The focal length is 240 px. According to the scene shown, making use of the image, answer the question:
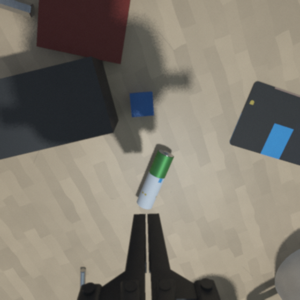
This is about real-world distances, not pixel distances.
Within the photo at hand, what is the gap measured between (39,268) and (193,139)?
0.631 ft

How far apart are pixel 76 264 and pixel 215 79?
8.33 inches

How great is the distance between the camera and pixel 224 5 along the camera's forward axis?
0.167m

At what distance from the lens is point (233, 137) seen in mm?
196

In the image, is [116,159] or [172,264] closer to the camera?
[116,159]

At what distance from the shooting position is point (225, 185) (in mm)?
210

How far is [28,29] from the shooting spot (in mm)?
166

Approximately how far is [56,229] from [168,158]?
0.406 ft

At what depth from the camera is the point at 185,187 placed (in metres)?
0.209

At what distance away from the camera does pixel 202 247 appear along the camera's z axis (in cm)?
23.0

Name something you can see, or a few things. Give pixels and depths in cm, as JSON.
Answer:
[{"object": "card", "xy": [270, 123], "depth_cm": 19.4}, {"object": "block", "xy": [141, 104], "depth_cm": 17.5}, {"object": "battery", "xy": [155, 179], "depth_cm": 19.0}, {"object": "tile", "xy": [84, 27], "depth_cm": 16.3}]

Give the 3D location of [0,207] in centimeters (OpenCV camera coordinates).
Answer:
(-13.1, 5.0, 20.6)

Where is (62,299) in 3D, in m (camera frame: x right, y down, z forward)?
(-0.090, 0.153, 0.241)

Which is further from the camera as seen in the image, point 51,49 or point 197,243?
point 197,243

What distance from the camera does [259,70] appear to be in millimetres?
181

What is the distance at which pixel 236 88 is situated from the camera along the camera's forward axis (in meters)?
0.185

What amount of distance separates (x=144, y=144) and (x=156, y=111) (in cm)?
2.9

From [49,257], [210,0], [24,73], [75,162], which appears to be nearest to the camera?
[24,73]
